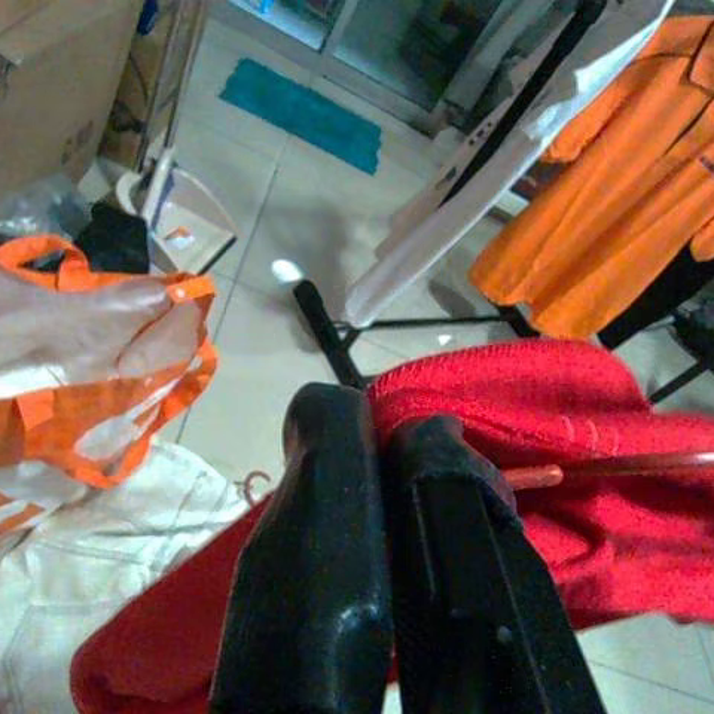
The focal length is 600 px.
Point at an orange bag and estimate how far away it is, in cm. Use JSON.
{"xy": [40, 374], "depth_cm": 85.1}
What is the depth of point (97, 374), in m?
0.874
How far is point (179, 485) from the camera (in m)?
0.844
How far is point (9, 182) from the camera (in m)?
0.851
